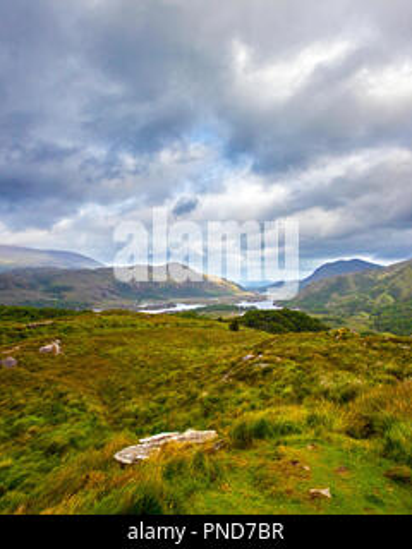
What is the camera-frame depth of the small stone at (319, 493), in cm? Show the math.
Opposite edges: (308, 491), (331, 493)
Real size across the view ≈ 33.2 cm
Size in pixels = √((331 - 308)² + (493 - 491)²) = 23 px
Focal length ≈ 270 px
Depth = focal length · real size / size in pixels = 270 · 33.2 / 23 = 389.7 cm
